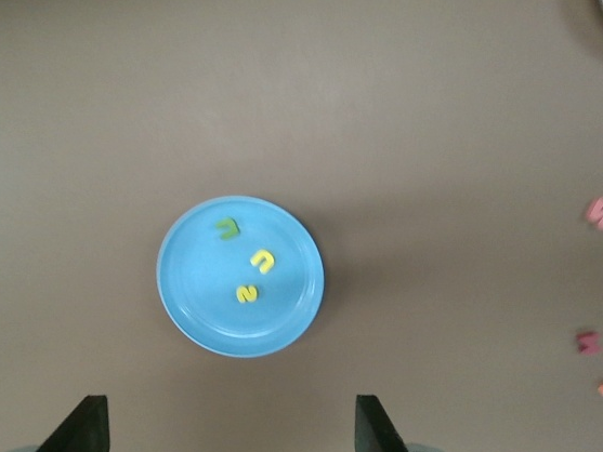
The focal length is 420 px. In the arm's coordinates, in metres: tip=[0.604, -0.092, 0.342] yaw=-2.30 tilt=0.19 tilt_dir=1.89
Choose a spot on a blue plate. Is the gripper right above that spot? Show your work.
Blue plate: pixel (193, 296)
Spot straight below the gripper: (277, 227)
Offset right in the picture ~ -0.105 m
Offset up in the picture ~ -0.088 m
Picture right, in the arm's axes = (cos(yaw), sin(yaw)) = (cos(-2.30), sin(-2.30)) = (-0.666, -0.746)
Picture up, in the arm's axes = (-sin(yaw), cos(yaw)) = (0.746, -0.666)
Move = offset right * picture right + offset up * picture up = -0.105 * (-0.666, -0.746) + (-0.088) * (0.746, -0.666) = (0.004, 0.137) m
Goal = tip + move = (0.604, -0.092) + (0.004, 0.137) = (0.608, 0.045) m
Length of the move = sqrt(0.004**2 + 0.137**2) = 0.137 m
Lined up (within 0.02 m)? 0.137 >= 0.02, so no
